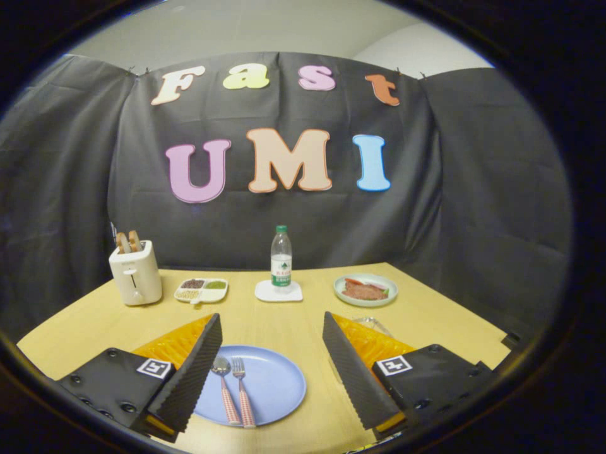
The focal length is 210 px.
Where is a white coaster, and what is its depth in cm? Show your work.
Pixel: (278, 293)
Opposite edges: (254, 291), (302, 291)
Span in the image = 302 - 254 = 48 px
Real span ~ 14.4 cm
Depth = focal length * real span / span in the image = 210 * 14.4 / 48 = 63.0 cm
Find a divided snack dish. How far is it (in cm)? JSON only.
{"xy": [200, 290], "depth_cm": 58.4}
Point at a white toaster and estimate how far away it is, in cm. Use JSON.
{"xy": [136, 273], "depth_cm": 45.2}
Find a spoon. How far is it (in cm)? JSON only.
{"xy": [223, 369], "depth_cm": 27.3}
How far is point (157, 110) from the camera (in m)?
0.715
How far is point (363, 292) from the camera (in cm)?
52.3
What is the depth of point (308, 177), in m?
0.824
